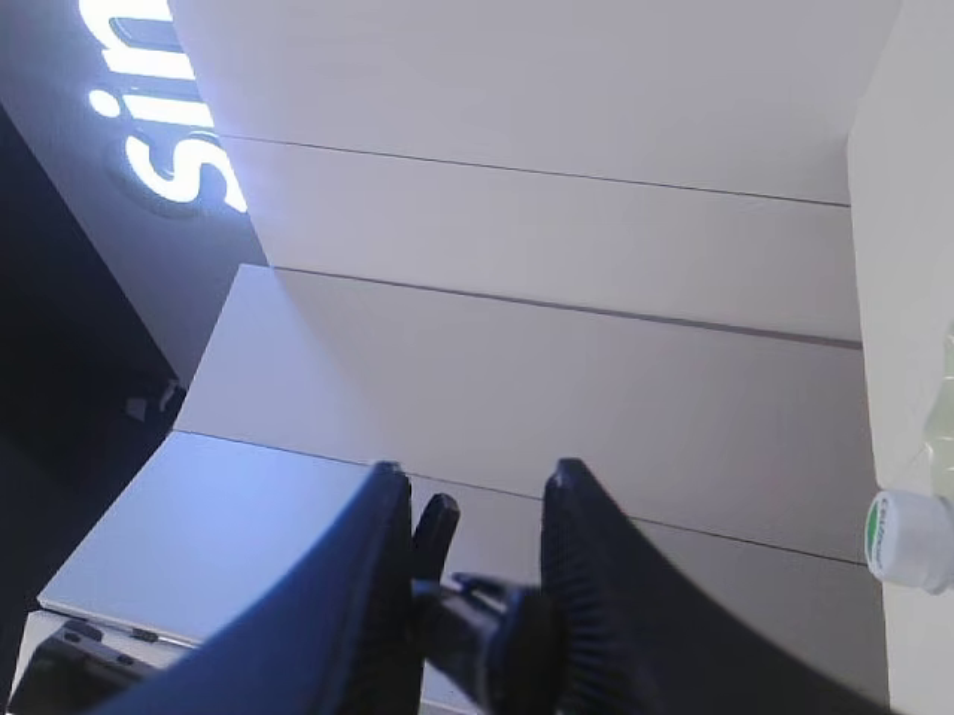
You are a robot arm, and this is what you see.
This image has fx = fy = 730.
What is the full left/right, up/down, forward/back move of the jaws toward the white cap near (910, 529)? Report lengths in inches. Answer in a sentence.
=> My fingers reach the white cap near (910, 529) once I move 5.9 in right, 3.7 in down and 3.8 in forward.
